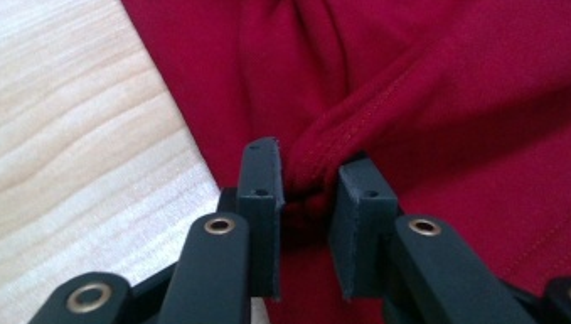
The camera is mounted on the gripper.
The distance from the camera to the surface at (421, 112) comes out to 4.2 in.
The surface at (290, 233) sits 3.8 in from the camera.
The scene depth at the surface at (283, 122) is 4.4 in.
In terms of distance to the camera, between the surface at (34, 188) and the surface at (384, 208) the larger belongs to the surface at (34, 188).
